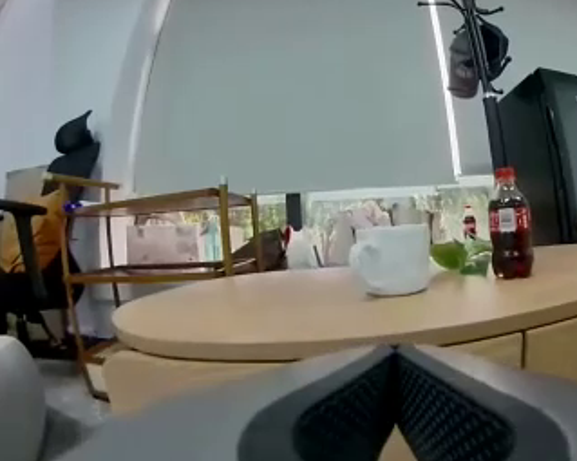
Checking pixel (339, 156) against pixel (494, 127), the one with less depth is pixel (494, 127).
Relative to the camera, pixel (147, 136) sits at a depth of 1.62 m.
From the viewpoint of this photo, pixel (313, 203) is 1.42 m away.
Measured in 3D, the distance from pixel (565, 40) to pixel (243, 132) is 2.33 m.
In this photo, of pixel (243, 132) and pixel (424, 127), the more distant one is pixel (243, 132).
The range from the camera to pixel (565, 40) is 1.00 m.
